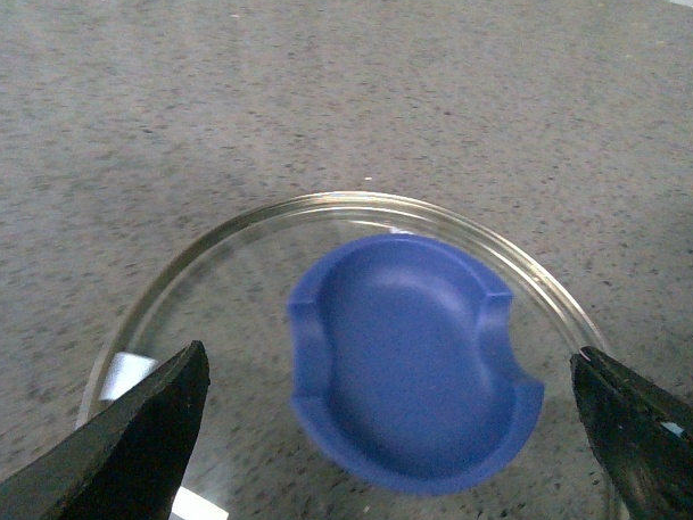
how far away is the spot at <470, 47> from the camera in this shot
Options: 0.577 metres | 0.406 metres | 0.285 metres
0.285 metres

What's the camera-distance offset of the spot at <65, 201> beyond the spot at <17, 485>?
Options: 0.118 metres | 0.068 metres
0.118 metres

Find the distance between the spot at <488, 71> and the camera.
Options: 0.269 metres | 0.166 metres | 0.437 metres | 0.102 metres
0.269 metres

Between the spot at <470, 47> and the spot at <335, 104>, how far is it?
Options: 0.188 metres | 0.112 metres
0.112 metres

